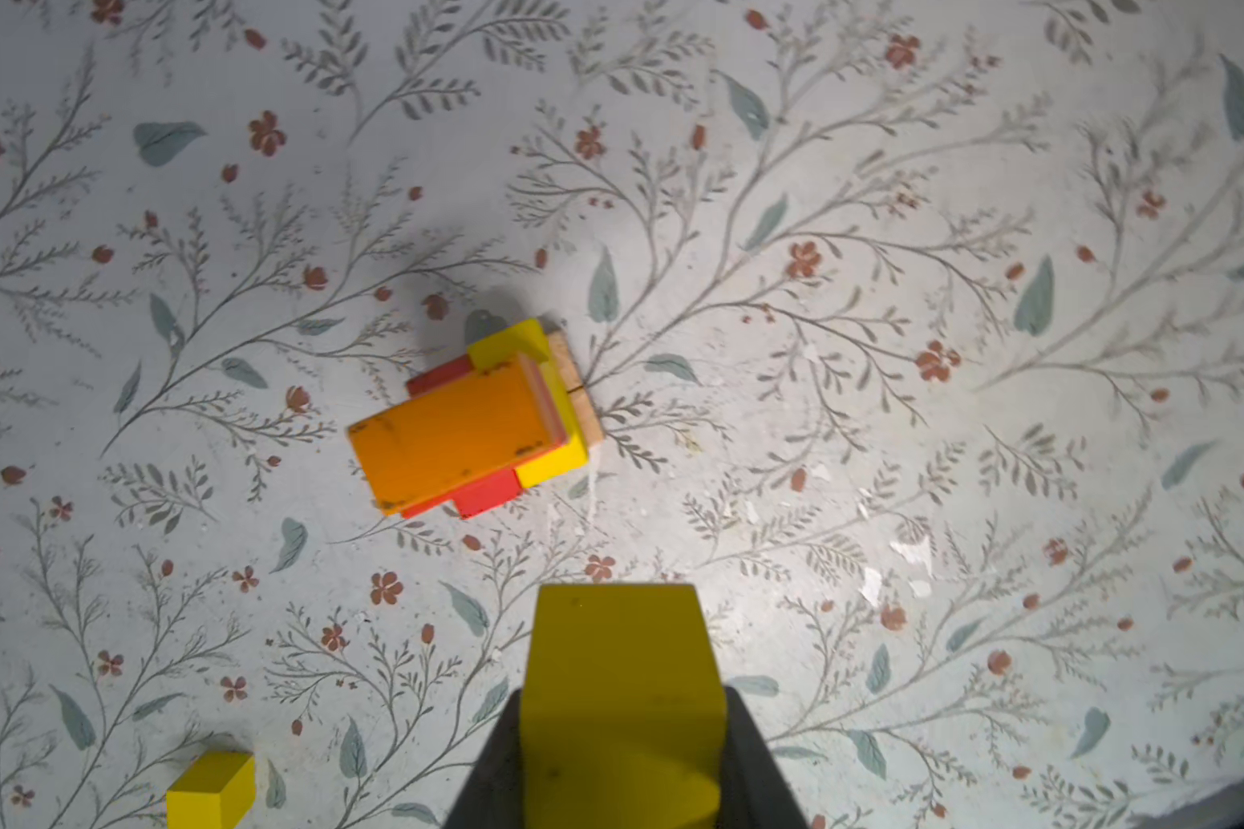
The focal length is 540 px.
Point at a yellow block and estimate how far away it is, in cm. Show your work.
Pixel: (622, 720)
Opposite edges: (520, 720), (725, 720)
Apparent span = 725 - 520 = 205 px
Actual span ≈ 3.0 cm
Depth = focal length * actual span / apparent span = 540 * 3.0 / 205 = 7.9 cm
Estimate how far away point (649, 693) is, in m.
0.080
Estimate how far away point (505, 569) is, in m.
0.262
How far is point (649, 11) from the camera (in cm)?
23.1
